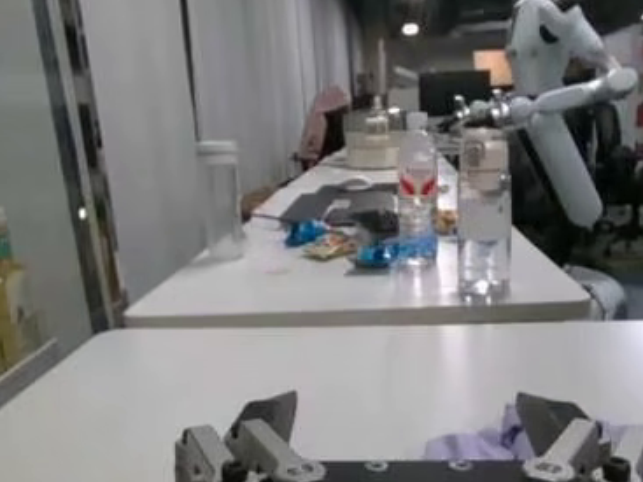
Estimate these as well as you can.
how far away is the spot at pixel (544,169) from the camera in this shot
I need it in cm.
218.9 cm
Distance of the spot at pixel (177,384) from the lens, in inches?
21.2 in
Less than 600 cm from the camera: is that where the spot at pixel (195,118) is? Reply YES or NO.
YES
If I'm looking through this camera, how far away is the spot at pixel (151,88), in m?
2.629 m
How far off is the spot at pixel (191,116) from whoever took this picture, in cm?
307.3 cm
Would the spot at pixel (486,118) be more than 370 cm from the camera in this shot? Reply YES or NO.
NO
